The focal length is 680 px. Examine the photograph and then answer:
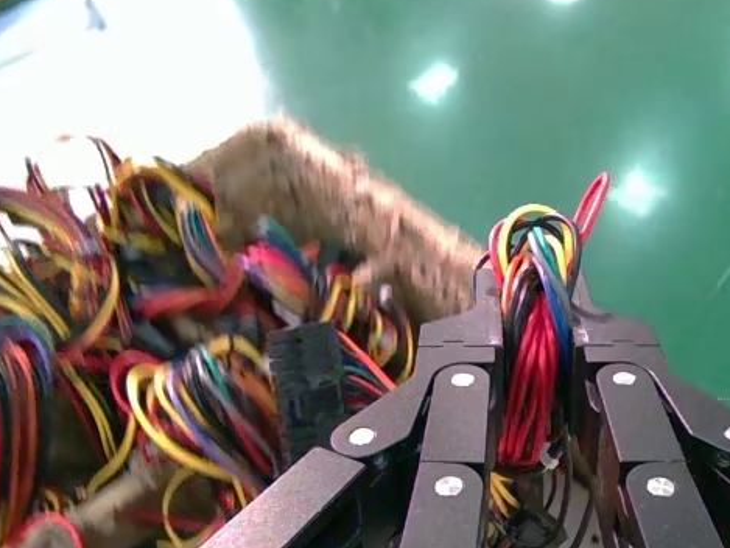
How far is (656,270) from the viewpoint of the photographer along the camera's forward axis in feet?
4.288

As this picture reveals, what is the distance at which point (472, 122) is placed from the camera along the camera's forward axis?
1705 mm

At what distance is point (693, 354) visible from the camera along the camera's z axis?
46.42 inches

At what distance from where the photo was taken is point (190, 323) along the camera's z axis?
293 millimetres

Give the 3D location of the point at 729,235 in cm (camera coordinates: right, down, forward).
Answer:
(75.3, -8.0, 130.4)

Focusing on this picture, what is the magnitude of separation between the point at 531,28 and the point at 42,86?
1373mm

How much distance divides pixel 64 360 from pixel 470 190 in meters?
1.356

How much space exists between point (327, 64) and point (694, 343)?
1.301m

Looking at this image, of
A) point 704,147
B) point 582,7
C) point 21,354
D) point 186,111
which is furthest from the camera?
point 582,7

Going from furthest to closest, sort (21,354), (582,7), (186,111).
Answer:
(582,7), (186,111), (21,354)

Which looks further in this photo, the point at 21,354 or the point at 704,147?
the point at 704,147

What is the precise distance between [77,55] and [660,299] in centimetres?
105.1

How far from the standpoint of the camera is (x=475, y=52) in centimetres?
187.3

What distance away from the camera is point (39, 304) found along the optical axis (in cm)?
28.1

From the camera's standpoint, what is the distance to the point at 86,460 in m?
0.296

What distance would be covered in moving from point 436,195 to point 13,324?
135.5 centimetres

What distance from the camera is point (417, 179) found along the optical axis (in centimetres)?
163.1

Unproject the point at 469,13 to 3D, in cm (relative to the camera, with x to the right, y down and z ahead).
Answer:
(31.1, -77.3, 199.7)

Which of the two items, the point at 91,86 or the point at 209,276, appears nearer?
the point at 209,276

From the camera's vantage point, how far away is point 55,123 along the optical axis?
0.858m

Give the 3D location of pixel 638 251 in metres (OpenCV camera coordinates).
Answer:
(0.570, -0.047, 1.345)

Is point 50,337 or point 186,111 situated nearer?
point 50,337

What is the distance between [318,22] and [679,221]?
129.9 cm
